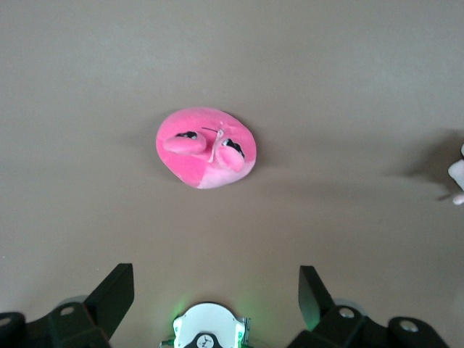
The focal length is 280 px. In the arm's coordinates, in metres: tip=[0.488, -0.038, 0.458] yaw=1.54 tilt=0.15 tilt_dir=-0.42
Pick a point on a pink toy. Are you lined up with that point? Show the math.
Pink toy: at (205, 146)
Where the gripper would land: (240, 159)
Error right in the image ≈ -0.048 m
Error up in the image ≈ 0.047 m
Image right, in the arm's axes = (cos(yaw), sin(yaw)) = (cos(1.54), sin(1.54)) = (0.031, 1.000)
Image up, in the arm's axes = (-sin(yaw), cos(yaw)) = (-1.000, 0.031)
Move = error right × image right + error up × image up = -0.048 × (0.031, 1.000) + 0.047 × (-1.000, 0.031) = (-0.048, -0.047) m
Goal = tip + move = (0.488, -0.038) + (-0.048, -0.047) = (0.440, -0.085) m
Length of the move = √((-0.048)² + (-0.047)²) = 0.067 m
Lined up (within 0.02 m)? 0.067 ≥ 0.02, so no
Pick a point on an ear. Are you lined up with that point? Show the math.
Ear: at (181, 144)
Where the gripper would land: (240, 159)
Error right in the image ≈ -0.081 m
Error up in the image ≈ 0.054 m
Image right, in the arm's axes = (cos(yaw), sin(yaw)) = (cos(1.54), sin(1.54)) = (0.031, 1.000)
Image up, in the arm's axes = (-sin(yaw), cos(yaw)) = (-1.000, 0.031)
Move = error right × image right + error up × image up = -0.081 × (0.031, 1.000) + 0.054 × (-1.000, 0.031) = (-0.057, -0.079) m
Goal = tip + move = (0.488, -0.038) + (-0.057, -0.079) = (0.431, -0.117) m
Length of the move = √((-0.057)² + (-0.079)²) = 0.097 m
Lined up (within 0.02 m)? 0.097 ≥ 0.02, so no
